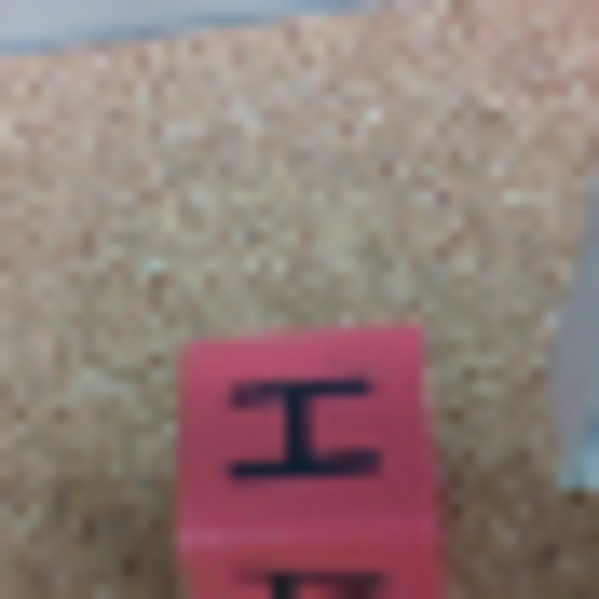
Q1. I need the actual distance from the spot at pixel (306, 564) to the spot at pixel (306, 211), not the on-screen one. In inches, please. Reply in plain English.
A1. Around 3.6 inches, point to point.

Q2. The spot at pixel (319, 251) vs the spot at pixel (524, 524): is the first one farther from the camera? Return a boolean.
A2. true

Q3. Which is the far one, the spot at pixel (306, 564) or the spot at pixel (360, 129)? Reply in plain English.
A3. The more distant is the spot at pixel (360, 129).

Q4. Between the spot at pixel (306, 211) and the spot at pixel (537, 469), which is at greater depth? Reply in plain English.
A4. I'd go with the spot at pixel (306, 211).

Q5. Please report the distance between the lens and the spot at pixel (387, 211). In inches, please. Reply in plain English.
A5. That's 10.4 inches.

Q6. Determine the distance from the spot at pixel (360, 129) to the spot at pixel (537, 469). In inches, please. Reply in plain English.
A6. Close to 3.2 inches.

